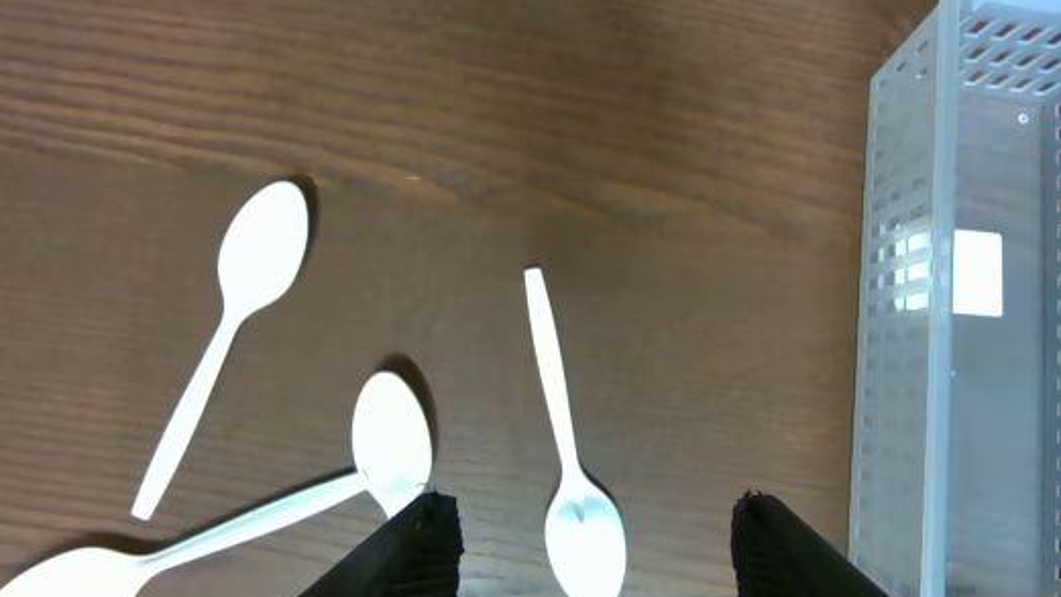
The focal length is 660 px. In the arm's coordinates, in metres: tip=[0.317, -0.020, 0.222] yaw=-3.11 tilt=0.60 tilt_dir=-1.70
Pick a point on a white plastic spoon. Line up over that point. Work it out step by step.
White plastic spoon: pixel (70, 595)
Where the gripper would land: (536, 429)
Offset right in the image ≈ -0.208 m
Offset up in the image ≈ -0.074 m
Image right, in the arm's axes = (cos(yaw), sin(yaw)) = (cos(-3.11), sin(-3.11)) = (-1.000, -0.032)
Image up, in the arm's axes = (-sin(yaw), cos(yaw)) = (0.032, -1.000)
Move = offset right · image right + offset up · image up = -0.208 · (-1.000, -0.032) + (-0.074) · (0.032, -1.000) = (0.206, 0.081) m
Goal = tip + move = (0.317, -0.020) + (0.206, 0.081) = (0.523, 0.061) m
Distance to move = √(0.206² + 0.081²) = 0.221 m
Lined up before moving (within 0.02 m)? 0.221 ≥ 0.02, so no
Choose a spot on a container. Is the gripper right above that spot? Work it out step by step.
Container: pixel (1043, 530)
Where the gripper would land: (536, 429)
Offset right in the image ≈ 0.262 m
Offset up in the image ≈ -0.052 m
Image right, in the arm's axes = (cos(yaw), sin(yaw)) = (cos(-3.11), sin(-3.11)) = (-1.000, -0.032)
Image up, in the arm's axes = (-sin(yaw), cos(yaw)) = (0.032, -1.000)
Move = offset right · image right + offset up · image up = 0.262 · (-1.000, -0.032) + (-0.052) · (0.032, -1.000) = (-0.264, 0.044) m
Goal = tip + move = (0.317, -0.020) + (-0.264, 0.044) = (0.053, 0.024) m
Distance to move = √((-0.264)² + 0.044²) = 0.268 m
Lined up (within 0.02 m)? 0.268 ≥ 0.02, so no
